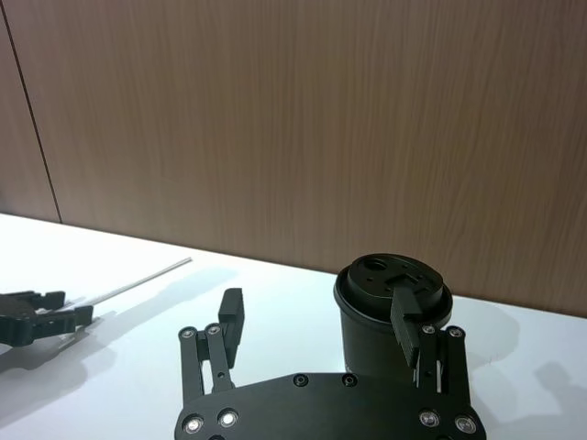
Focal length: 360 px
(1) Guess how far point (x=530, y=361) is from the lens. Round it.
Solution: Close to 0.35 m.
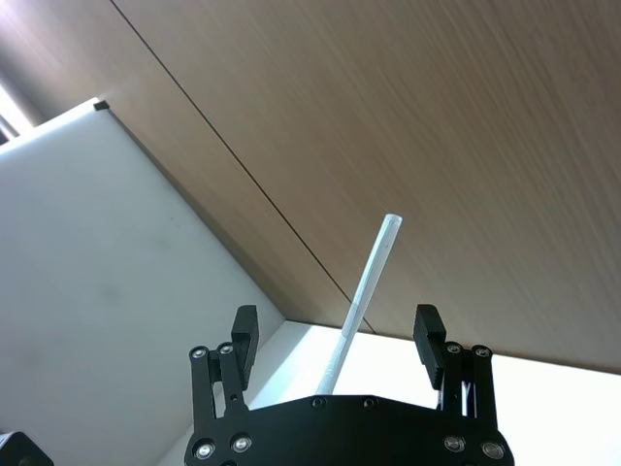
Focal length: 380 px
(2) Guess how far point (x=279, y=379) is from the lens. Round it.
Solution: Close to 0.78 m.
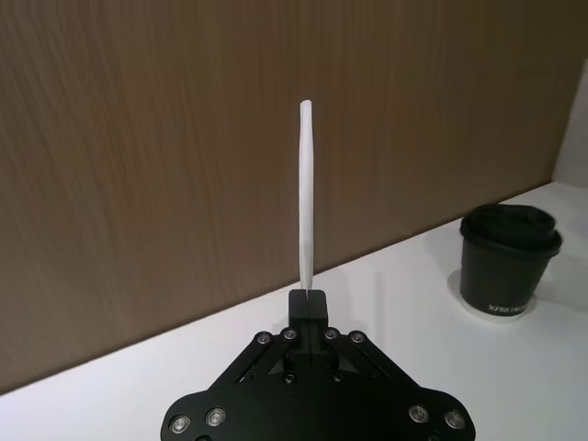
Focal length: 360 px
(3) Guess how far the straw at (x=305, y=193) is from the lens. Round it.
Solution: Close to 0.21 m.
